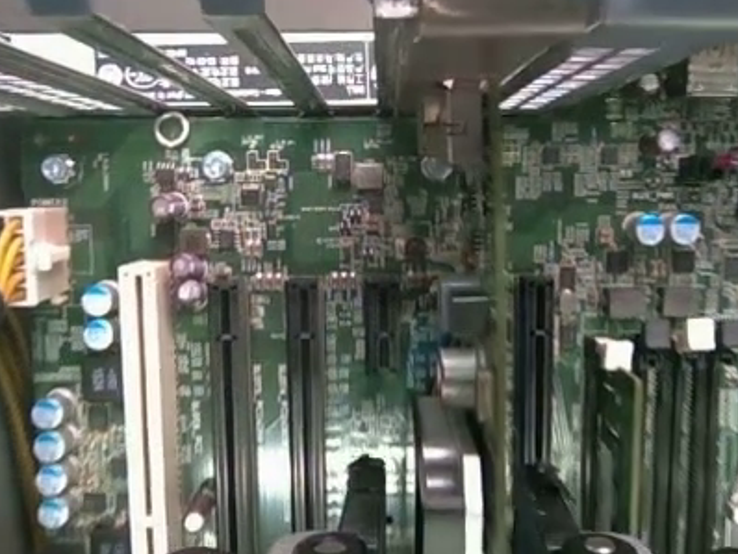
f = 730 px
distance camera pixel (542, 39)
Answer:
93 millimeters
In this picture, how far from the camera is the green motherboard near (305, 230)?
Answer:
197 millimeters
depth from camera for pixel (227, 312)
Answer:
197 millimeters
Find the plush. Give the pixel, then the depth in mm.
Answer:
Not in the image
